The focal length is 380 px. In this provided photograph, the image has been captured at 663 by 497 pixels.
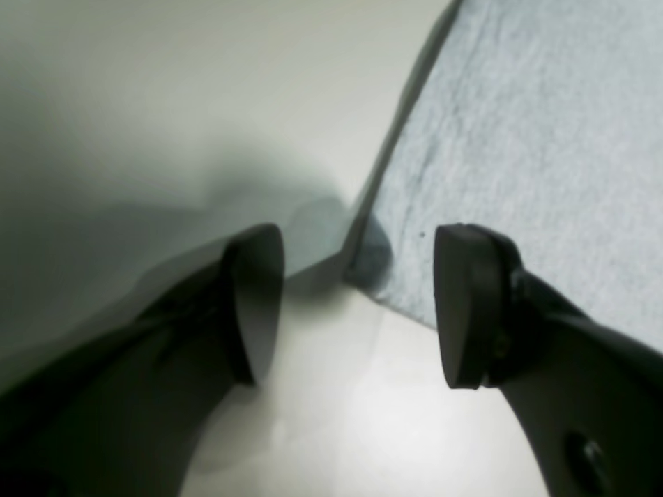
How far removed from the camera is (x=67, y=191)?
106mm

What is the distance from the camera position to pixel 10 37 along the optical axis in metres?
0.11

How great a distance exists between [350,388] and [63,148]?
0.11 metres

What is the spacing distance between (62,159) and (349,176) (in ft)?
0.27

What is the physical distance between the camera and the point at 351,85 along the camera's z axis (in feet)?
0.45

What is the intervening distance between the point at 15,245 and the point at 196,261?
4.2 cm

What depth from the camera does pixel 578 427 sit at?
6.4 centimetres

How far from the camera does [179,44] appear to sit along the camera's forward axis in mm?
120

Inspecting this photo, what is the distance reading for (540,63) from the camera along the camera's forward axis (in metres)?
0.18

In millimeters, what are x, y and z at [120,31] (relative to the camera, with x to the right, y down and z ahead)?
(-61, -63, 115)

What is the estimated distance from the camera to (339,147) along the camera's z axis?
0.437 ft

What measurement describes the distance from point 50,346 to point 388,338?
3.80 inches

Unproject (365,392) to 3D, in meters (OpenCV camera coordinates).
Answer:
(0.012, 0.049, 0.126)

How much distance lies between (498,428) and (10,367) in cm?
15.5

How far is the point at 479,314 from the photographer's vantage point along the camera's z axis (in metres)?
0.08

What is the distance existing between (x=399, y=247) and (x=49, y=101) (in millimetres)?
112

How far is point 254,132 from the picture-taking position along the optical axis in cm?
12.4

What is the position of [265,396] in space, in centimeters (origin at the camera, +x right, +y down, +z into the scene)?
(-1.9, 4.5, 11.6)
